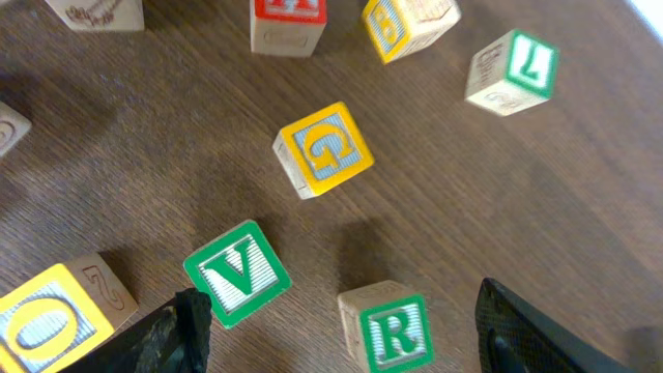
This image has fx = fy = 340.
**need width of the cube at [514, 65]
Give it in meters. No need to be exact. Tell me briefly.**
The cube at [514, 65] is approximately 0.04 meters in width.

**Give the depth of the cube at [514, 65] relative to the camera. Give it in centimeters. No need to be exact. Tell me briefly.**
Looking through the camera, the cube at [514, 65] is about 17 centimeters away.

